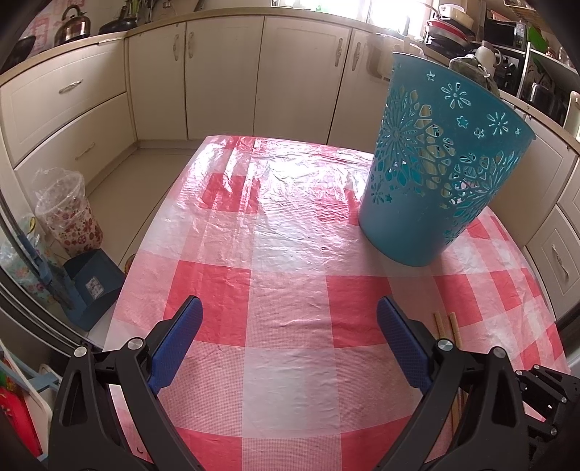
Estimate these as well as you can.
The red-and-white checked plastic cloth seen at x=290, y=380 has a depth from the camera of 11 centimeters.
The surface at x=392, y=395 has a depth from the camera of 10 centimeters.
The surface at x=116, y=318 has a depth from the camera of 11 centimeters.
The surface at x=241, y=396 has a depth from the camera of 10 centimeters.
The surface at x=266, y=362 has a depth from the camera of 11 centimeters.
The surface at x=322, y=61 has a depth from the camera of 74 centimeters.
